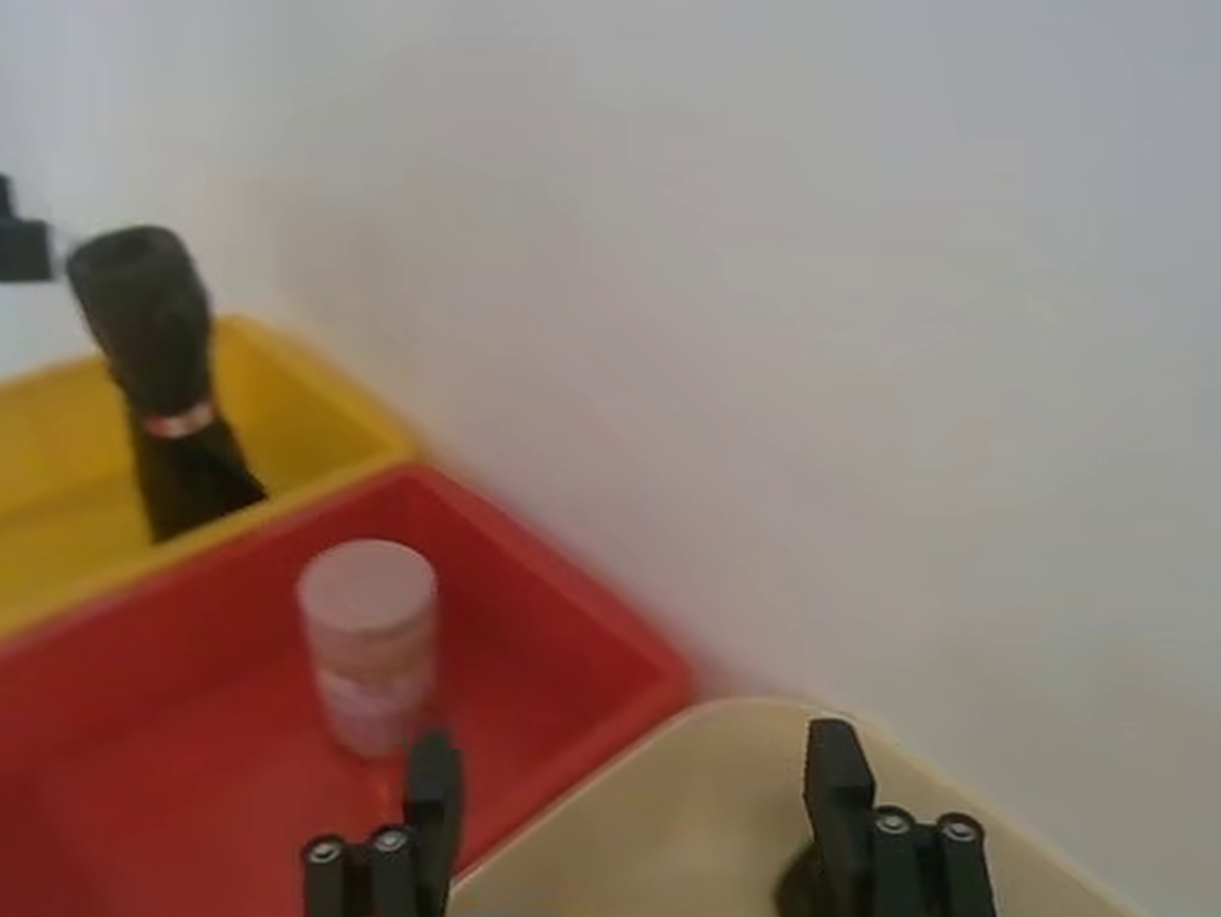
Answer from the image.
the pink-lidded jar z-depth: 33 centimetres
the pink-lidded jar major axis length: 9 centimetres
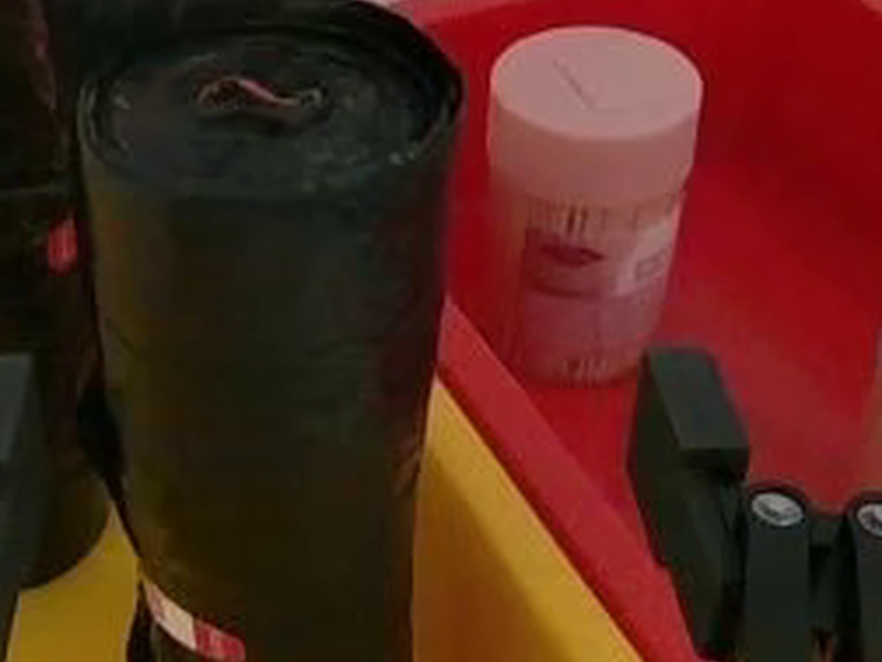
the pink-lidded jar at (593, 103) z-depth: 34 centimetres
